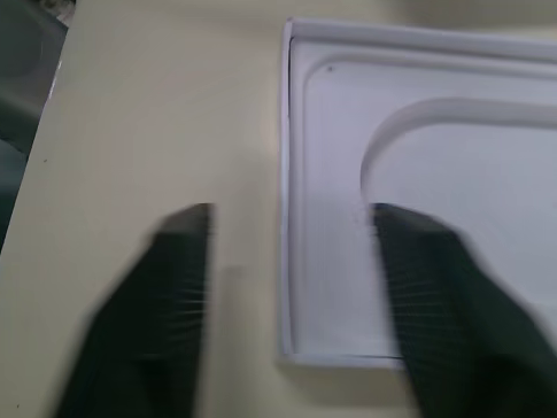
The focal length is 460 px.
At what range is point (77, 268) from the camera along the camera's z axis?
0.381 feet

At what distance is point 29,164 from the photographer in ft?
0.42

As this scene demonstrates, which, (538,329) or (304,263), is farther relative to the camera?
(304,263)

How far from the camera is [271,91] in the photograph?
14.1 cm

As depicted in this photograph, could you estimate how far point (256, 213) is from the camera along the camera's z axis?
12.2 cm

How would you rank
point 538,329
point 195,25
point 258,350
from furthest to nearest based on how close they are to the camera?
point 195,25, point 258,350, point 538,329

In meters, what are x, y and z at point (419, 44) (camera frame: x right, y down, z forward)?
(0.046, -0.054, 0.149)

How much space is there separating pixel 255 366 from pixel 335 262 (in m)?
0.03

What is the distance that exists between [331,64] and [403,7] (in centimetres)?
4.1

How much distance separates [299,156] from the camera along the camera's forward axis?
12.8 cm

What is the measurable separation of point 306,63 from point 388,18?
0.04m

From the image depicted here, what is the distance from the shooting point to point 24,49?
0.996 ft

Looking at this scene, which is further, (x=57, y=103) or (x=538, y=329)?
(x=57, y=103)

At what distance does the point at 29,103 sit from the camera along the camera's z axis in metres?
0.31

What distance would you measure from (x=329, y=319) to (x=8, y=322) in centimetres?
7.9

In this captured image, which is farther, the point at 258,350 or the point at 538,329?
the point at 258,350

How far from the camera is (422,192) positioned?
0.454 ft

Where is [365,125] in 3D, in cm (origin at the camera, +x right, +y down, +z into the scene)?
(2.6, -2.5, 13.7)

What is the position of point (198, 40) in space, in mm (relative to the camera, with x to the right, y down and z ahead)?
(-27, -57, 149)

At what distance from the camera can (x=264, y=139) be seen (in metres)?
0.13

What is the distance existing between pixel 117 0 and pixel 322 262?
0.387ft

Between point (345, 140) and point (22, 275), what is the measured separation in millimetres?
96

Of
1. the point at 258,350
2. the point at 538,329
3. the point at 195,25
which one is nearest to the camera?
the point at 538,329
